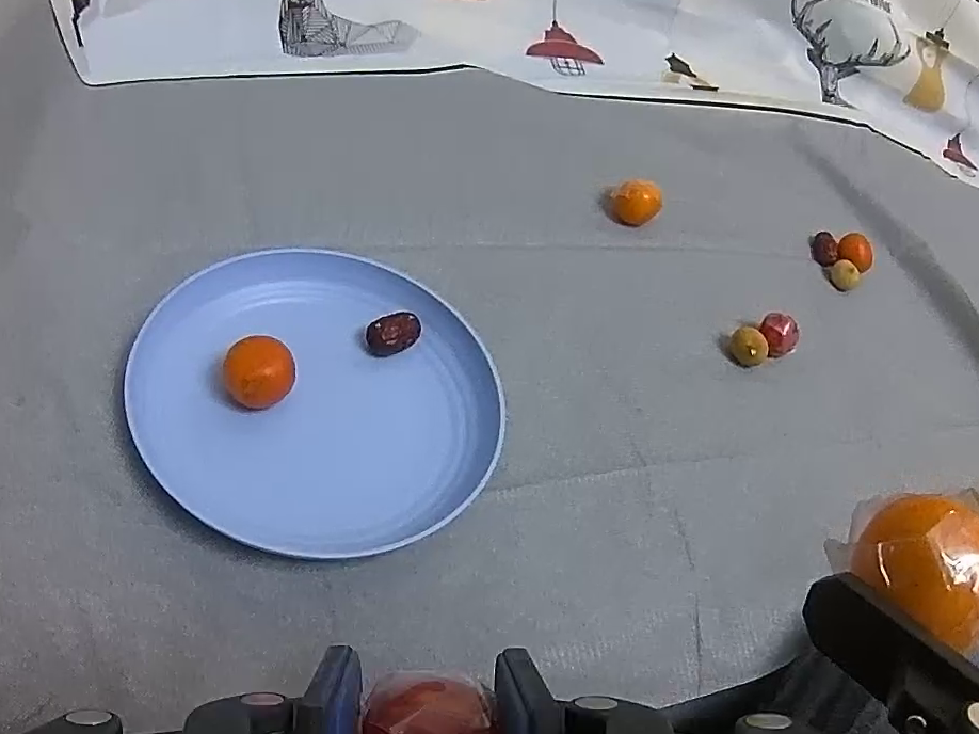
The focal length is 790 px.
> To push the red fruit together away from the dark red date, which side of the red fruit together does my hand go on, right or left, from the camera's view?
Left.
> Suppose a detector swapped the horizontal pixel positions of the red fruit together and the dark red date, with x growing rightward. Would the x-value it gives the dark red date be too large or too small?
Too large.
